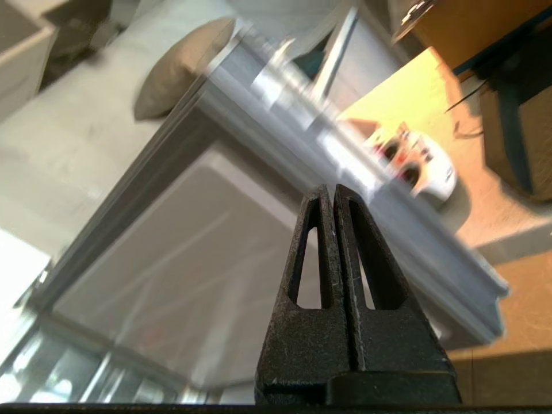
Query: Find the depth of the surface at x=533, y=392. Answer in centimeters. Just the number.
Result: 96.8
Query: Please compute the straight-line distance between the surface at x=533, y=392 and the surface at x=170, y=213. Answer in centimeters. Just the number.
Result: 114.2
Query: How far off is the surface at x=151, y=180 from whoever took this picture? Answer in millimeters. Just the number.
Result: 322
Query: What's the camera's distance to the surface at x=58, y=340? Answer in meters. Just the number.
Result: 0.645
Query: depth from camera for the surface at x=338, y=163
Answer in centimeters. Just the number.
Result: 28.7
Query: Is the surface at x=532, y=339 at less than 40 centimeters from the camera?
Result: No
